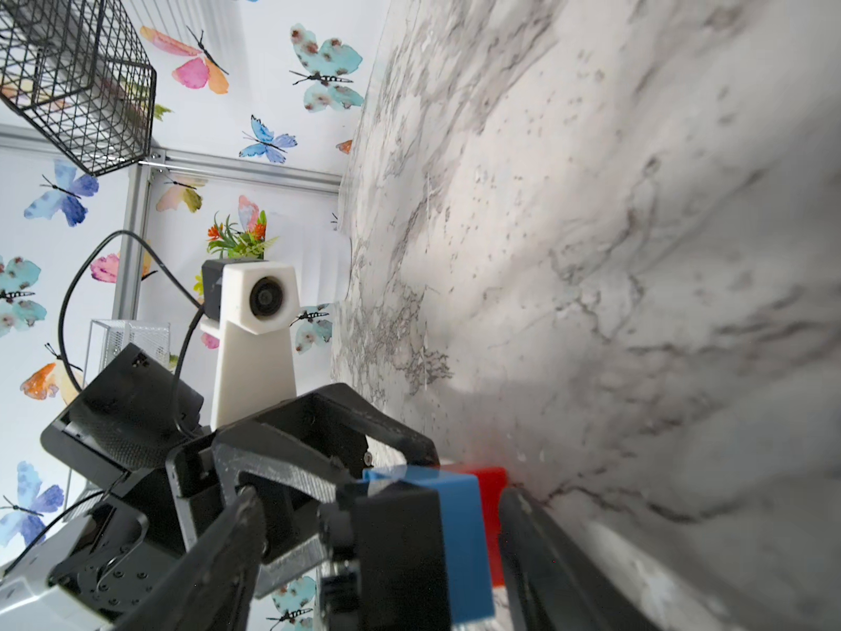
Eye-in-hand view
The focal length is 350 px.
fingertip distance (the blue lego brick near column 469, row 579) = 3 cm
